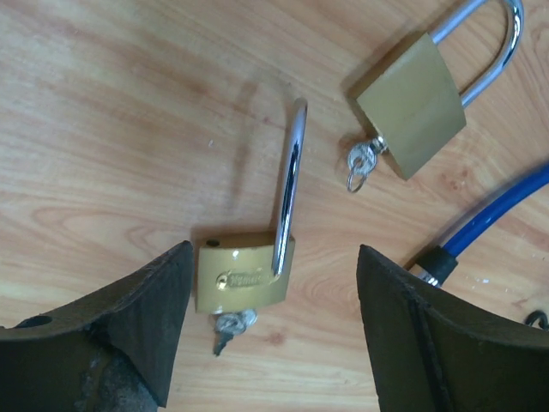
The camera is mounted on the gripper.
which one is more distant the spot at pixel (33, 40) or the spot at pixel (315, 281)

spot at pixel (315, 281)

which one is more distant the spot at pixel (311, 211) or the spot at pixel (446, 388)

spot at pixel (311, 211)

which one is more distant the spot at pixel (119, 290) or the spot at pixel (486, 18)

spot at pixel (486, 18)

